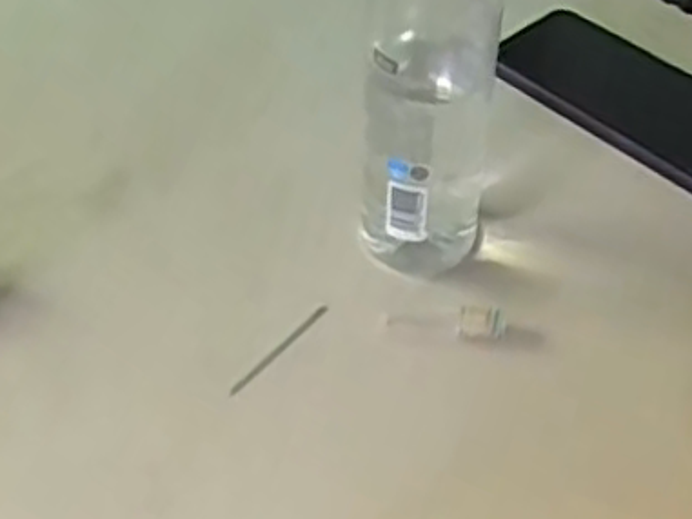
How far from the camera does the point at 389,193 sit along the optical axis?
0.463 metres

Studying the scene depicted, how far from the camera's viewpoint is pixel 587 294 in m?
0.489

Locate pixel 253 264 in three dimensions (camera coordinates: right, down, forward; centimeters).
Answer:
(-4.3, 0.2, 49.6)

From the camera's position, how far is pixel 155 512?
41.7 centimetres

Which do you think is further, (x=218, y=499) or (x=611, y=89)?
(x=611, y=89)

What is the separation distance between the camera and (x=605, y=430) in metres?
0.439

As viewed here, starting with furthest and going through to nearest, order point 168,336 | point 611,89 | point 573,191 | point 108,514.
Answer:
point 611,89
point 573,191
point 168,336
point 108,514

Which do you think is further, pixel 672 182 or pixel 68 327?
pixel 672 182

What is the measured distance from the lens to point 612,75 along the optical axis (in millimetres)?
623

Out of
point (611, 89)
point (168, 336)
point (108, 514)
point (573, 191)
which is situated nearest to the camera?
point (108, 514)

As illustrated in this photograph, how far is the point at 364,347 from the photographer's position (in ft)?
1.536

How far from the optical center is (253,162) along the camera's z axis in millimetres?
559

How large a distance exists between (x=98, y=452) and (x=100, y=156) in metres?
0.188

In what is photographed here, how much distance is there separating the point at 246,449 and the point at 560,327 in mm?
151

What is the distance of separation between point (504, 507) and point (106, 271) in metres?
0.213

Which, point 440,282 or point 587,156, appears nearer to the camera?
point 440,282

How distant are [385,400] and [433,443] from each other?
0.091ft

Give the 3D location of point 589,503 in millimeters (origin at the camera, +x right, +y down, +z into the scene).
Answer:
(97, 98, 417)

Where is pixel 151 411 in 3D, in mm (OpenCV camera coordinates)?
(-80, 62, 442)

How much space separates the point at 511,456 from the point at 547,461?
1.5cm

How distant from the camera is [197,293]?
48.8cm

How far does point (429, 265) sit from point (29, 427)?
0.632 feet

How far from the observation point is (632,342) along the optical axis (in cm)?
46.8
